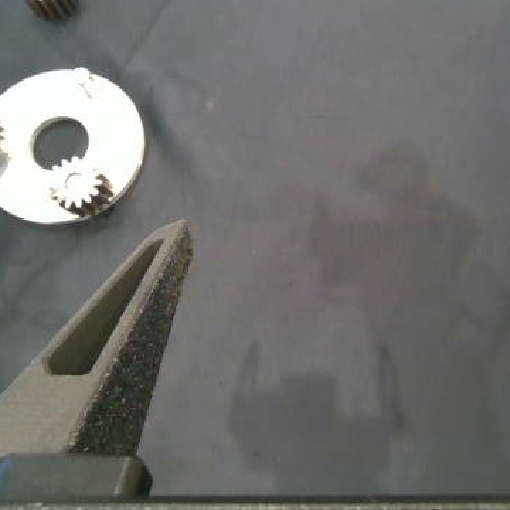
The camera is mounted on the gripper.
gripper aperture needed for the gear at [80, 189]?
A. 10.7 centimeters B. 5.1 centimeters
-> B
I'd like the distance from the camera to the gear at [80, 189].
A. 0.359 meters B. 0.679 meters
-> A
